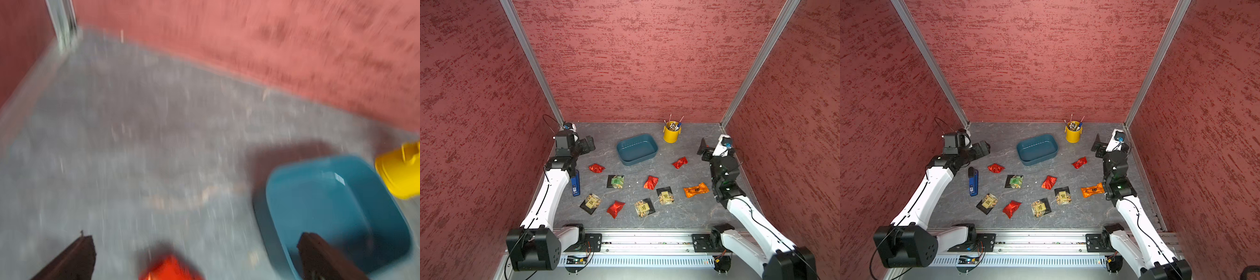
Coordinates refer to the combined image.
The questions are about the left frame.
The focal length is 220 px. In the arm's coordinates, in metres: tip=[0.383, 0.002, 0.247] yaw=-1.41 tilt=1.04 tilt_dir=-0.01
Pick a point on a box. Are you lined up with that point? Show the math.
Box: pixel (334, 212)
Going straight down, the gripper lands at: (150, 258)
Offset right in the picture ≈ 0.324 m
Offset up in the picture ≈ 0.067 m
Picture right, in the arm's axes = (cos(yaw), sin(yaw)) = (cos(-1.41), sin(-1.41)) = (0.160, -0.987)
Picture up, in the arm's axes = (-sin(yaw), cos(yaw)) = (0.987, 0.160)
Move = offset right × picture right + offset up × picture up = 0.324 × (0.160, -0.987) + 0.067 × (0.987, 0.160) = (0.118, -0.309) m
Goal = tip + move = (0.383, 0.002) + (0.118, -0.309) = (0.501, -0.307) m
Distance to move = √(0.118² + (-0.309)²) = 0.331 m
Lined up (within 0.02 m)? 0.331 ≥ 0.02, so no
